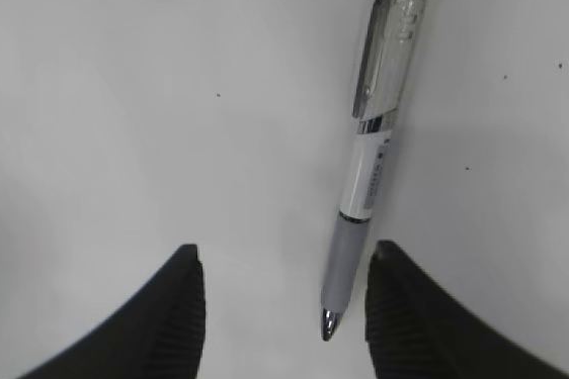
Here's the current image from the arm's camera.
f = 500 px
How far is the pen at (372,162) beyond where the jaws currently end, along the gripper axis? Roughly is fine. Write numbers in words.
Five centimetres.

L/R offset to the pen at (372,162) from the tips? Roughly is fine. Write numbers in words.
Right three centimetres.

